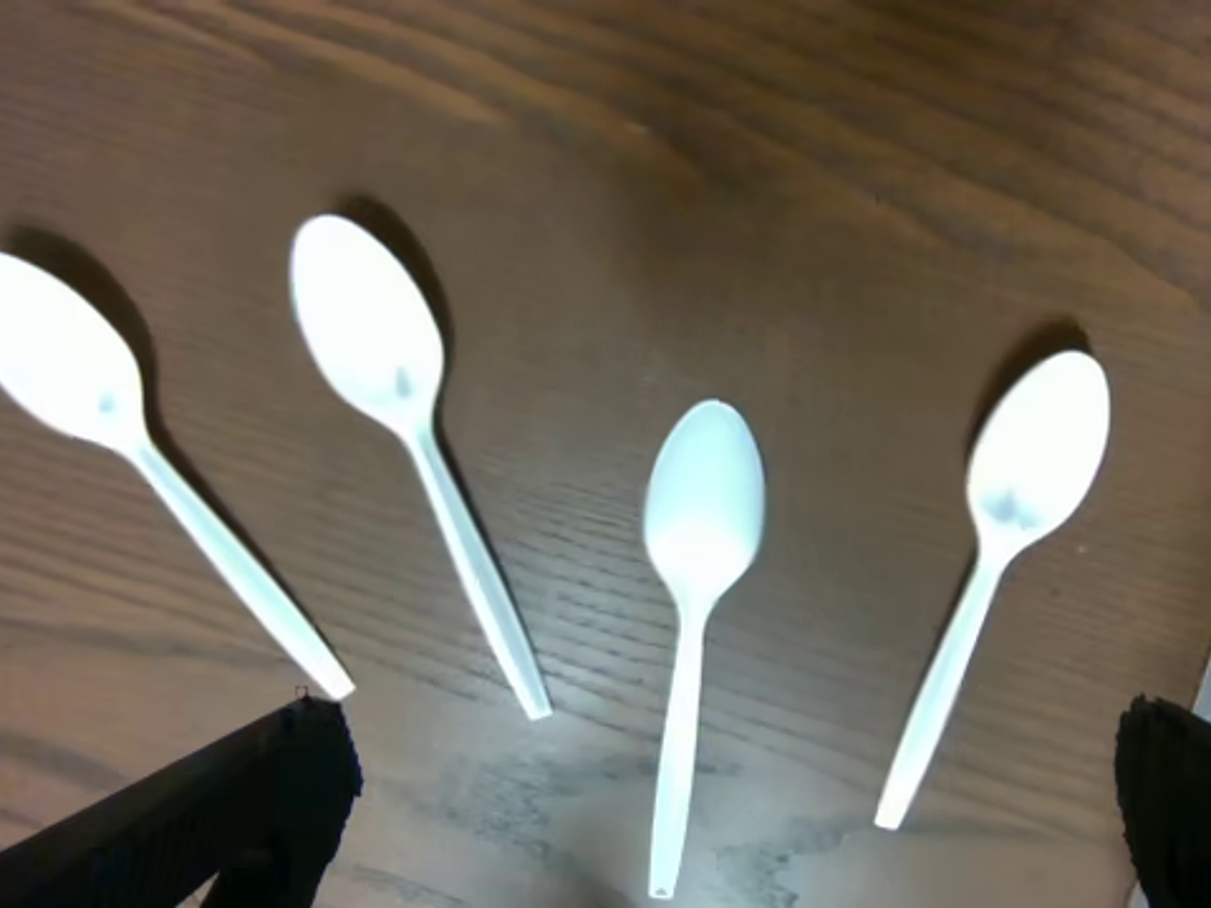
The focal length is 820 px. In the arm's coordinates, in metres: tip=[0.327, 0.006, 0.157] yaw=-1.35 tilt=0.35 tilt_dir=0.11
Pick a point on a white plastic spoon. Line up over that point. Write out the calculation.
White plastic spoon: at (705, 493)
Where the gripper would land: (700, 509)
Offset right in the picture ~ 0.002 m
Offset up in the picture ~ 0.005 m
Picture right, in the arm's axes = (cos(yaw), sin(yaw)) = (cos(-1.35), sin(-1.35)) = (0.219, -0.976)
Picture up, in the arm's axes = (-sin(yaw), cos(yaw)) = (0.976, 0.219)
Move = offset right * picture right + offset up * picture up = 0.002 * (0.219, -0.976) + 0.005 * (0.976, 0.219) = (0.005, -0.001) m
Target = tip + move = (0.327, 0.006) + (0.005, -0.001) = (0.332, 0.005) m
Length of the move = sqrt(0.005**2 + (-0.001)**2) = 0.005 m
Lined up already (within 0.02 m)? 0.005 < 0.02, so yes
